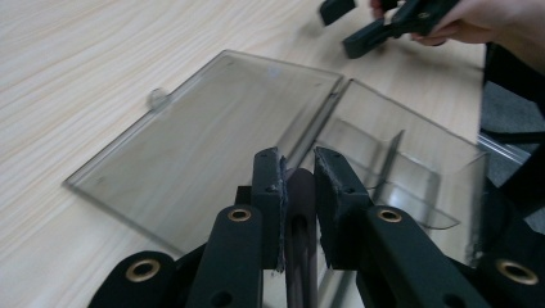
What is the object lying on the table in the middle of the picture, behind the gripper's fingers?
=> An open, clear plastic box
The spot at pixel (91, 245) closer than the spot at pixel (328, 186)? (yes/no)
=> no
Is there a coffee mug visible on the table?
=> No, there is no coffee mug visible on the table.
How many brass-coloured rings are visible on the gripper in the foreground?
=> Four rings
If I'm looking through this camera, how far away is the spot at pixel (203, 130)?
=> Somewhere near 22.8 cm.
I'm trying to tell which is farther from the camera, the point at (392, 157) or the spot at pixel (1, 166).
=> That's the point at (392, 157).
